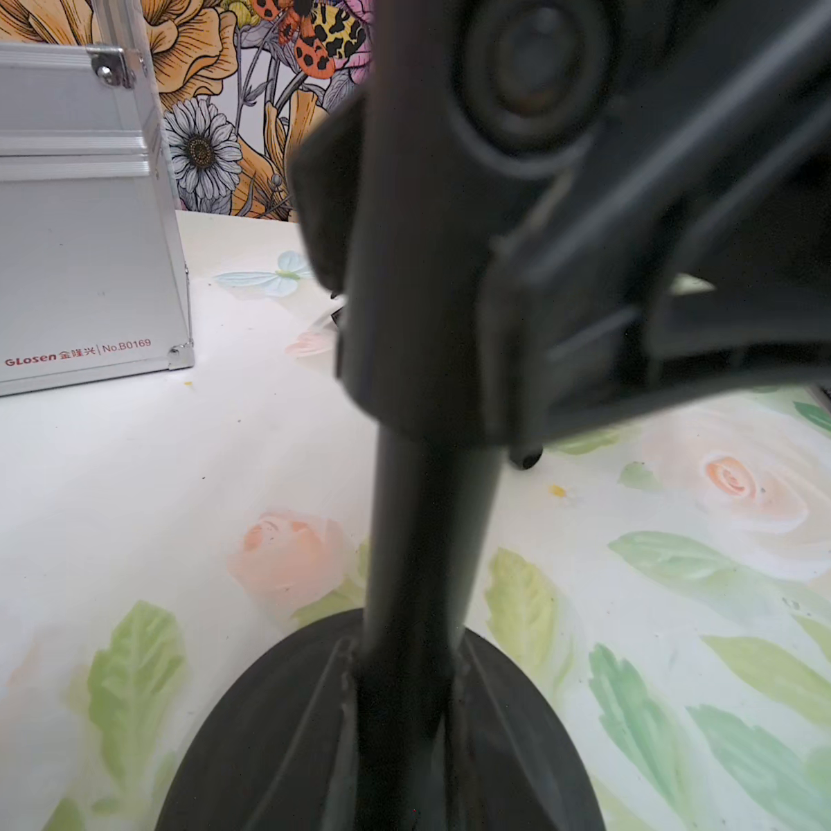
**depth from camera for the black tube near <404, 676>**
7.3 cm

